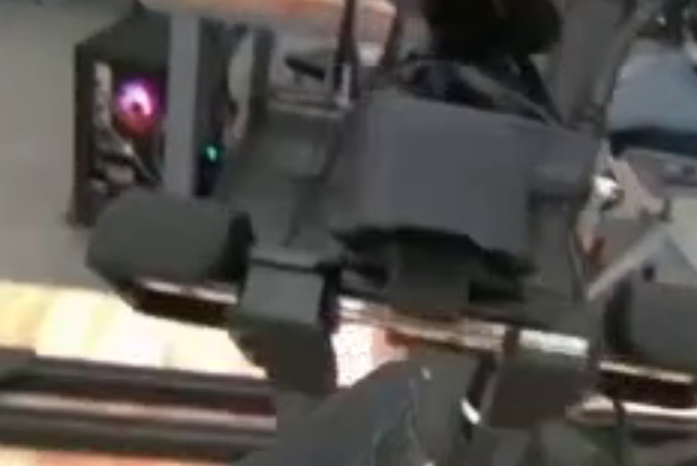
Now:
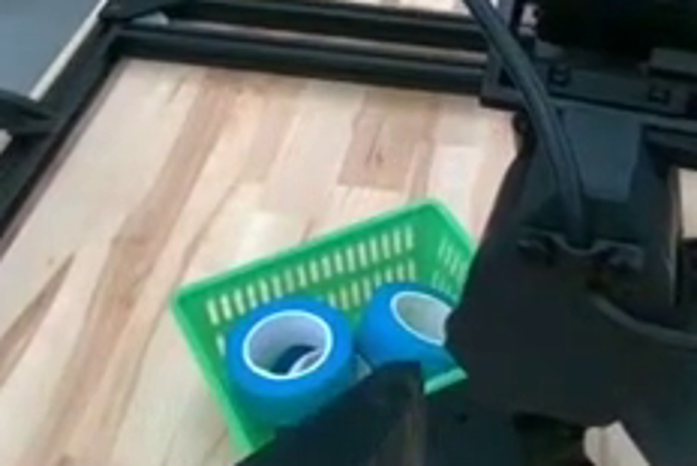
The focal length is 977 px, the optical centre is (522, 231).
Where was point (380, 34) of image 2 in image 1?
[236, 406]
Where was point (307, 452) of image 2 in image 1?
on the gripper
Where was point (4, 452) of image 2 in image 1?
out of view
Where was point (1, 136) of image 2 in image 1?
out of view
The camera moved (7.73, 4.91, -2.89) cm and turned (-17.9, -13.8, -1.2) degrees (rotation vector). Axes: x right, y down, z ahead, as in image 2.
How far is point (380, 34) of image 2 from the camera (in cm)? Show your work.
Same point in image 1: (236, 406)
Lens distortion: small
Corrected for the turn = (236, 406) rotated by (17.9, 13.8, 1.2) degrees = (481, 93)
Shift in x = 481 − 380 = 101 px
Pixels from centre = 481 − 522 = -41 px
Depth = (focal length × move right − pixels from centre × move ahead) / shift = (977 × 7.73 − (-41) × (-2.89)) / 101 = (7552.21 − 118.49) / 101 = 7433.72 / 101 = 73.6 cm
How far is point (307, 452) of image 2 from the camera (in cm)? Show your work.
Same point in image 1: it moves with the camera, so can't triangulate
Depth ≈ 8.0 cm
